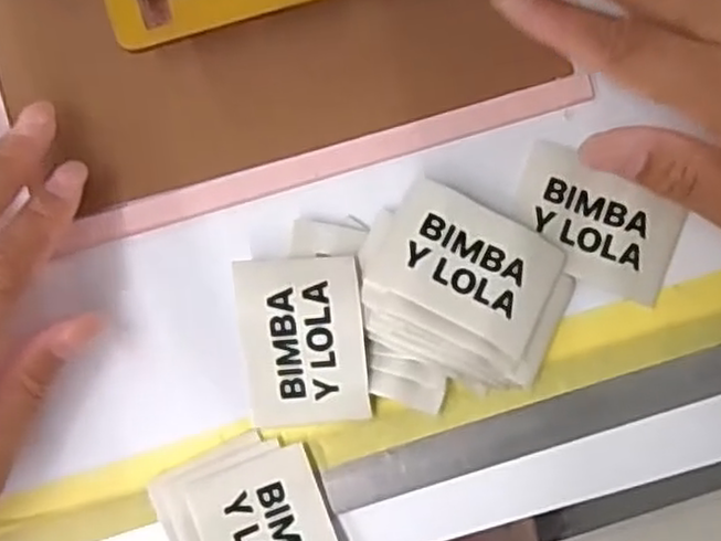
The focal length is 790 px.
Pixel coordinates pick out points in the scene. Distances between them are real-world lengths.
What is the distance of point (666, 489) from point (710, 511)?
0.018 meters

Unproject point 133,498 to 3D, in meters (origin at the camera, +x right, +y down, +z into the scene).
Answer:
(-0.076, 0.077, 0.266)

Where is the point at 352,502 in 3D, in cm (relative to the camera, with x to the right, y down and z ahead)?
(-0.3, 7.8, 26.3)

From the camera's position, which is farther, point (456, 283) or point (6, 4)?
point (6, 4)

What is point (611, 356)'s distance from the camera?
0.265 metres

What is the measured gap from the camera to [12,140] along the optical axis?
252mm

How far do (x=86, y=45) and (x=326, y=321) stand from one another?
0.133 m

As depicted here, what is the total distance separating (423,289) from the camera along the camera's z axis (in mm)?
252

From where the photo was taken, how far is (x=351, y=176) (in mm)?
276

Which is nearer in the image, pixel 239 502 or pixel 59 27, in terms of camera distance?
pixel 239 502

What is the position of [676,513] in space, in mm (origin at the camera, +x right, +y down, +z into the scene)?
(113, 87, 277)

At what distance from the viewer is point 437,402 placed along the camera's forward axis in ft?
0.853

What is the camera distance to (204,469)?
0.849ft

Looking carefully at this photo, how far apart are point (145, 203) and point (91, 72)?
0.053 m

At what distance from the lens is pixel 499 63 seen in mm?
277

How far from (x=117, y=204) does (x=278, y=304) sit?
6.8 cm

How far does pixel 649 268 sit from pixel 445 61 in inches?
4.00

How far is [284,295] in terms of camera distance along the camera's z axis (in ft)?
0.838

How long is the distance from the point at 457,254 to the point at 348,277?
3.7 centimetres

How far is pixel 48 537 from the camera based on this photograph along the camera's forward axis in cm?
26.5
